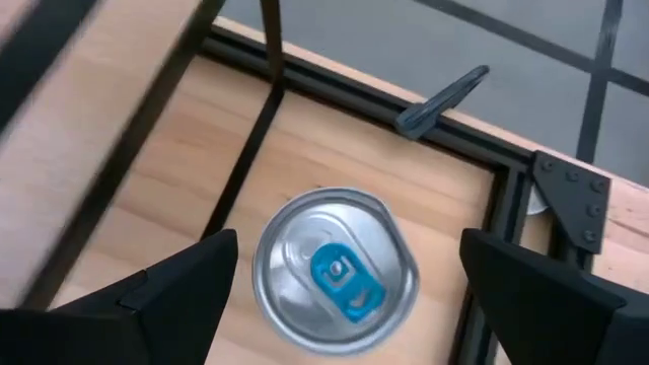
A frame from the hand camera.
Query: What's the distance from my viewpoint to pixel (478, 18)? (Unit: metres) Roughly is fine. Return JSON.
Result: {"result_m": 1.3}
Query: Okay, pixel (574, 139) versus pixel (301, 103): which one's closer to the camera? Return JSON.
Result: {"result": "pixel (301, 103)"}
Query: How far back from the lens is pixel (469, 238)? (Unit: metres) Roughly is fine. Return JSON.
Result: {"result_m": 0.1}
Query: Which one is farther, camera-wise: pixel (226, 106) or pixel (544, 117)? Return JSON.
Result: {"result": "pixel (544, 117)"}
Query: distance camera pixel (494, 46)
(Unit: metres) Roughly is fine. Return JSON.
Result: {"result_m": 1.3}
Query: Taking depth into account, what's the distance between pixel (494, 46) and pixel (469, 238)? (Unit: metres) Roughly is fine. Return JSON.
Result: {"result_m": 1.5}
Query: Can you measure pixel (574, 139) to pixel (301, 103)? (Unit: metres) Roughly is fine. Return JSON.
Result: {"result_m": 1.4}
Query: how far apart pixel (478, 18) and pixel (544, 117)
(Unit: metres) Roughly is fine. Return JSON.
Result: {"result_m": 0.5}
